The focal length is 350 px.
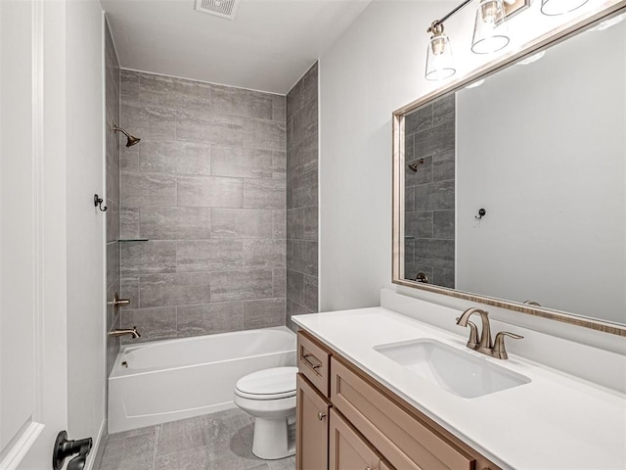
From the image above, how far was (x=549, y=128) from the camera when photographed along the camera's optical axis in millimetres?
1121

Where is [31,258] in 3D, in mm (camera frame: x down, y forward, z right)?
(38, 583, -470)

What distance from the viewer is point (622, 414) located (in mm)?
794

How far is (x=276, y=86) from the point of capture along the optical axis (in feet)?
10.5

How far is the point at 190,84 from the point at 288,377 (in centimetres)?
254

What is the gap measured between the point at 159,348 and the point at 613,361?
292cm

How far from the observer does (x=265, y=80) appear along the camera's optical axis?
308 centimetres

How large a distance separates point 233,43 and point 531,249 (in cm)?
230

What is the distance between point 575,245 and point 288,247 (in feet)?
8.35

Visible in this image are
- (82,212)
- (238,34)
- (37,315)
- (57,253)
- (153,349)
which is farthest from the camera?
(153,349)

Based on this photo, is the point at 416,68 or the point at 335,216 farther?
the point at 335,216

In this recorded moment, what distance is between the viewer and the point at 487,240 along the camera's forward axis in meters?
1.35

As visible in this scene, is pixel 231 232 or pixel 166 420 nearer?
pixel 166 420

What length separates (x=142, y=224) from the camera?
9.55 feet

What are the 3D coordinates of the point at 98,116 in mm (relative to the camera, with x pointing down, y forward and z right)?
(-658, 1935, -1189)

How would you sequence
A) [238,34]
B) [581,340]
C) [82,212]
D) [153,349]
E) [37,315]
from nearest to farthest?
[37,315], [581,340], [82,212], [238,34], [153,349]

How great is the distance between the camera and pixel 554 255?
1.11 metres

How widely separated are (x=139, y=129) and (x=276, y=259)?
163cm

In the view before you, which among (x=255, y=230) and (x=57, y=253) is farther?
(x=255, y=230)

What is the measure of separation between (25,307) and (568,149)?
4.57 ft

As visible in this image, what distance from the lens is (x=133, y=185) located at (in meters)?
2.88

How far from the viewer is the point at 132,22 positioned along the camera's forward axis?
87.0 inches

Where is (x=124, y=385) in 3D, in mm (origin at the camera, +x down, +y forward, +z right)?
(1007, 2344, -1263)
